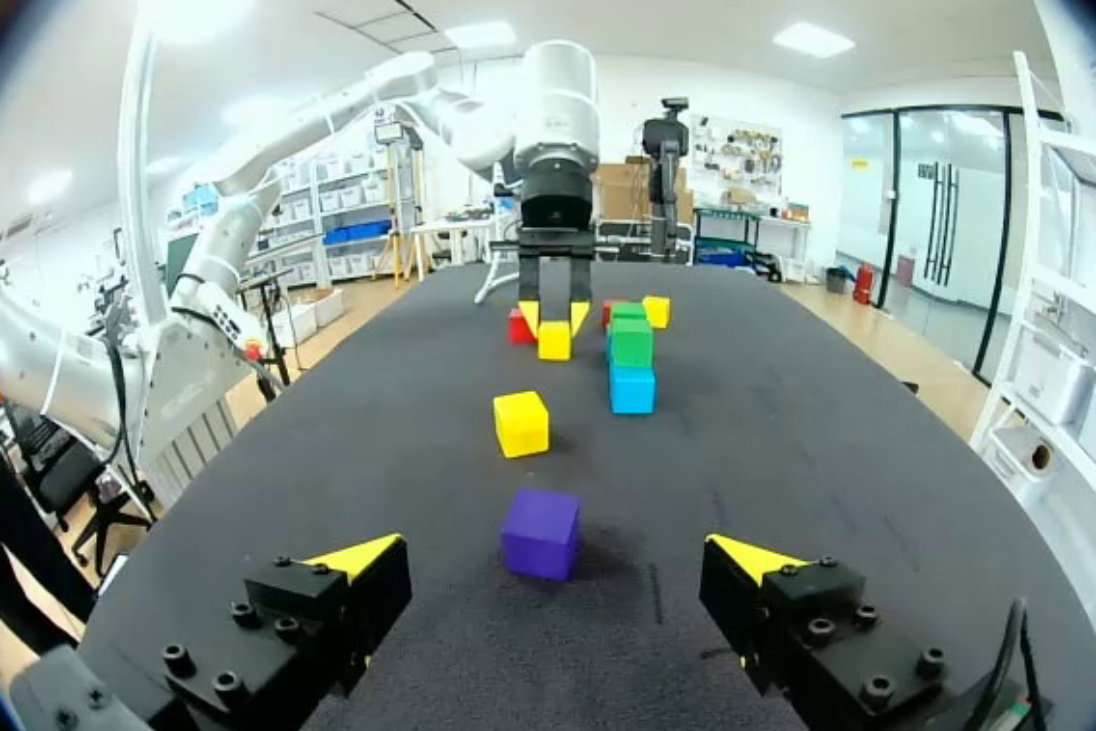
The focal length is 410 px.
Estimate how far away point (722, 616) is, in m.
0.086
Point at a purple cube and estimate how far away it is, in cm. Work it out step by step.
Location: (543, 531)
Opposite edges: (502, 531), (577, 538)
Size in pixels = sqrt((577 - 502)^2 + (538 - 531)^2) = 75 px
Real size ≈ 3.3 cm
Distance from the camera = focal length * real size / size in pixels = 410 * 3.3 / 75 = 18.0 cm
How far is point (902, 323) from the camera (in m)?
3.166
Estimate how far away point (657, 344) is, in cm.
43.2
